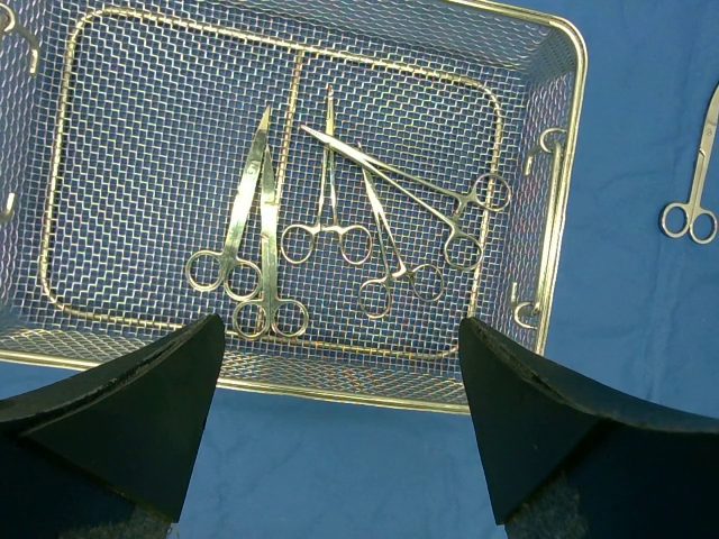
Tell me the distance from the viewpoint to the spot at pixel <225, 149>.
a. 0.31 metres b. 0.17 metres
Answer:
a
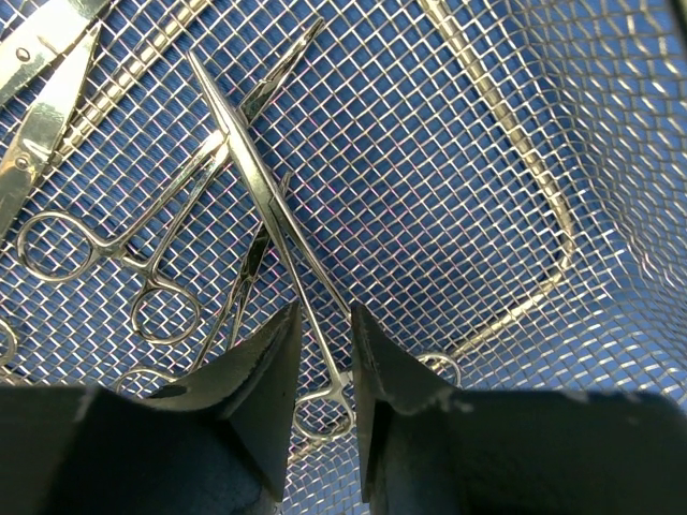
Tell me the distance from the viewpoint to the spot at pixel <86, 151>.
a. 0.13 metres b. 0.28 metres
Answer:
a
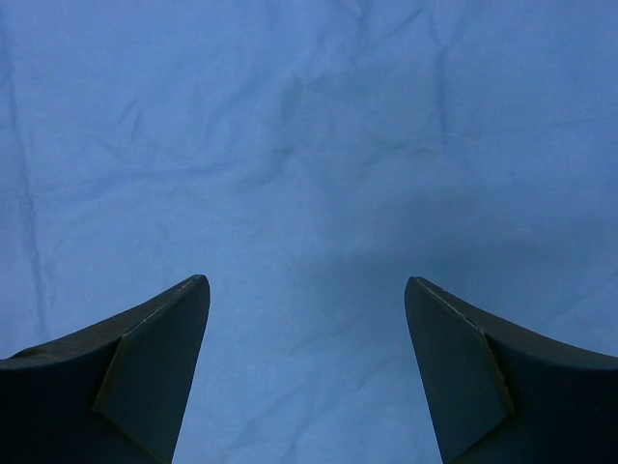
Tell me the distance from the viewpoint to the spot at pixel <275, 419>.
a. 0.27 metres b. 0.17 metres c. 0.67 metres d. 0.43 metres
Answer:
a
